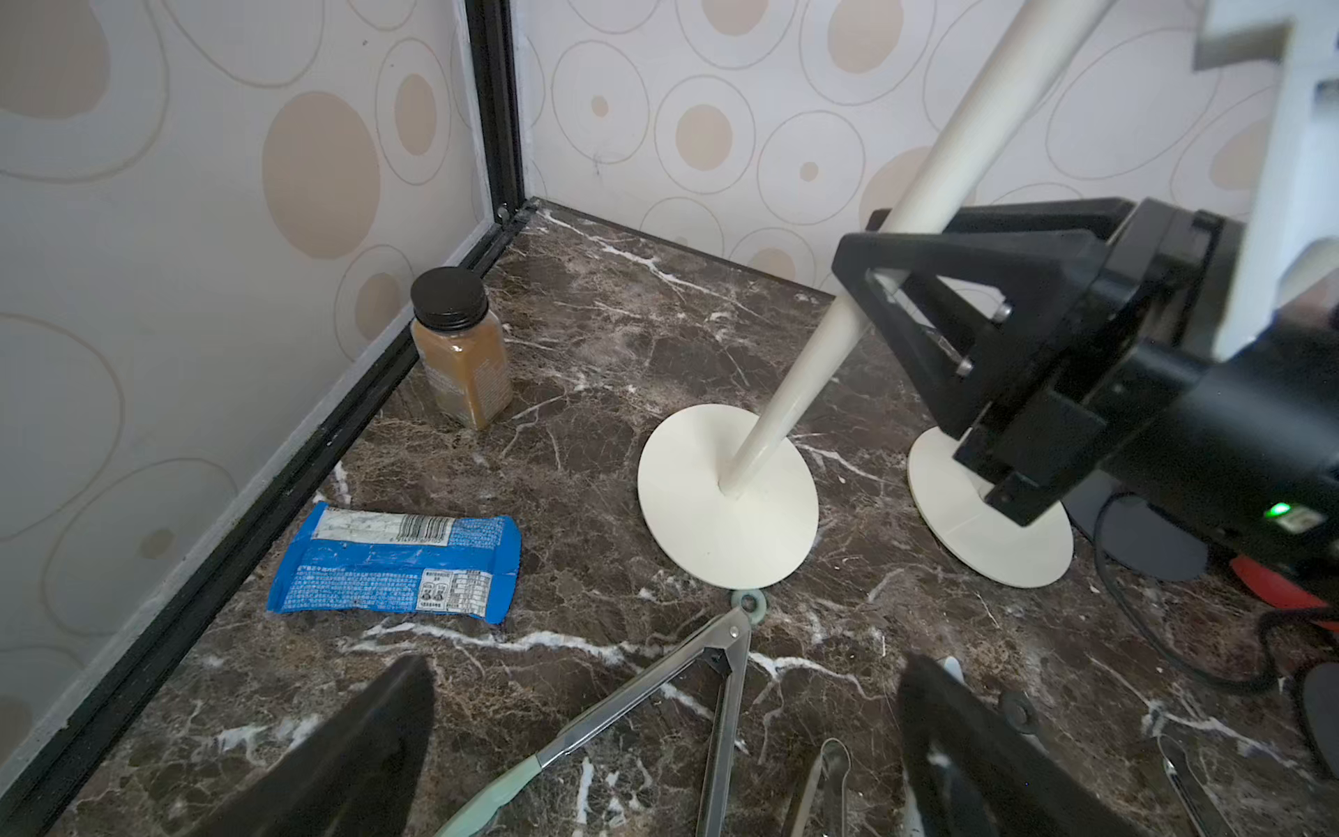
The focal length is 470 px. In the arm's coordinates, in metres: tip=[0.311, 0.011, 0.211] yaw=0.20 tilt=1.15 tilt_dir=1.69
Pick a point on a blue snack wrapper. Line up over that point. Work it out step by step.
Blue snack wrapper: at (360, 559)
Spot straight below the gripper: (598, 765)
Offset right in the image ~ -0.151 m
Offset up in the image ~ 0.092 m
Image right, in the arm's axes = (cos(yaw), sin(yaw)) = (cos(0.20), sin(0.20)) = (0.980, 0.199)
Image up, in the arm's axes = (-sin(yaw), cos(yaw)) = (-0.199, 0.980)
Move = offset right * image right + offset up * image up = -0.151 * (0.980, 0.199) + 0.092 * (-0.199, 0.980) = (-0.166, 0.060) m
Target = tip + move = (0.311, 0.011) + (-0.166, 0.060) = (0.145, 0.071) m
Length of the move = sqrt((-0.166)**2 + 0.060**2) = 0.177 m
Lined up before moving (within 0.02 m)? 0.177 >= 0.02, so no
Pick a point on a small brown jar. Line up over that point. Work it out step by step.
Small brown jar: at (457, 329)
Spot straight below the gripper: (598, 765)
Offset right in the image ~ -0.108 m
Offset up in the image ~ 0.195 m
Image right, in the arm's axes = (cos(yaw), sin(yaw)) = (cos(0.20), sin(0.20)) = (0.980, 0.199)
Image up, in the arm's axes = (-sin(yaw), cos(yaw)) = (-0.199, 0.980)
Move = offset right * image right + offset up * image up = -0.108 * (0.980, 0.199) + 0.195 * (-0.199, 0.980) = (-0.145, 0.170) m
Target = tip + move = (0.311, 0.011) + (-0.145, 0.170) = (0.166, 0.181) m
Length of the move = sqrt((-0.145)**2 + 0.170**2) = 0.223 m
Lined up before moving (within 0.02 m)? 0.223 >= 0.02, so no
